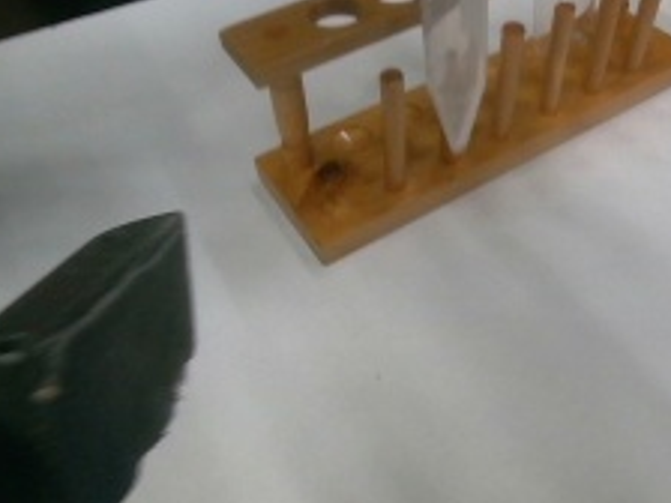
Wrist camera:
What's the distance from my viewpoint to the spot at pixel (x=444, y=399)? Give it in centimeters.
About 23.9 centimeters from the camera.

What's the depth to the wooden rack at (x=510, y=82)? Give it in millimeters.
The depth is 279 millimeters.

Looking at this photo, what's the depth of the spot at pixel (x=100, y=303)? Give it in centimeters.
Estimated at 7.1 centimeters.

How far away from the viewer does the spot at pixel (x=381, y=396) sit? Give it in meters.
About 0.243 meters.

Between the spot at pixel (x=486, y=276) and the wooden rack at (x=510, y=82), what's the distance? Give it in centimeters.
The distance is about 8.7 centimeters.

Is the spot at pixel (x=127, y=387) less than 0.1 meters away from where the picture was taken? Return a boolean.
True

